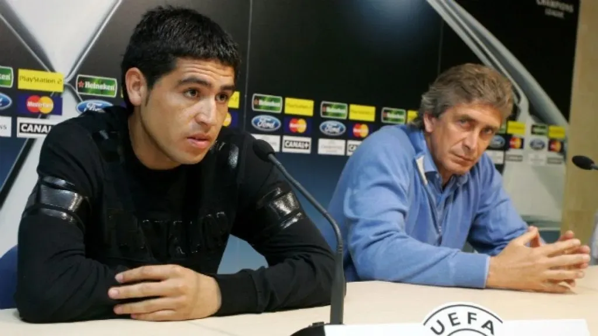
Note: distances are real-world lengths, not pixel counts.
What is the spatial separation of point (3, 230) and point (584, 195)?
3.19m

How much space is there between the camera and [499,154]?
333 centimetres

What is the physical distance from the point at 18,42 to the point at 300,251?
1.33 metres

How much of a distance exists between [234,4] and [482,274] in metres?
1.53

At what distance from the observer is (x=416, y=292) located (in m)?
1.33

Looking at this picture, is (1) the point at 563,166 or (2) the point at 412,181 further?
(1) the point at 563,166

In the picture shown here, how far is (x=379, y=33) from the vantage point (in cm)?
283

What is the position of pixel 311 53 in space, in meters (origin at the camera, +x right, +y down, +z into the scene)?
(0.05, -0.49, 2.64)

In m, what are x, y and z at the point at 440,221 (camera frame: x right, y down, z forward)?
(0.41, 0.15, 1.76)

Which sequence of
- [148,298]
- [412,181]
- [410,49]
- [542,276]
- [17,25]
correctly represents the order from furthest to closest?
1. [410,49]
2. [17,25]
3. [412,181]
4. [542,276]
5. [148,298]

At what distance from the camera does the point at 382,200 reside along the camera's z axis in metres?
1.52

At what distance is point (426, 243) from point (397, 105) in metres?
1.44

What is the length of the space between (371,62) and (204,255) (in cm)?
175

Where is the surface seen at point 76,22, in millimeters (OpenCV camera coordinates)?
(-773, -505, 2121)

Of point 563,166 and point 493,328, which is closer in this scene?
point 493,328

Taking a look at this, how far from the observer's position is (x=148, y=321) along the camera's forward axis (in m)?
0.95

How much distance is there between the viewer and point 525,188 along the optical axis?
344cm

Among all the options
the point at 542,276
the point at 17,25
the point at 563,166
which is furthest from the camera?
the point at 563,166

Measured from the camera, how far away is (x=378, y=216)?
148 centimetres

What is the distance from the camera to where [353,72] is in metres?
2.78

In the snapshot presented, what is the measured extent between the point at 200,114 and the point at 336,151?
1652 mm

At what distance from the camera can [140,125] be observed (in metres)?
1.25
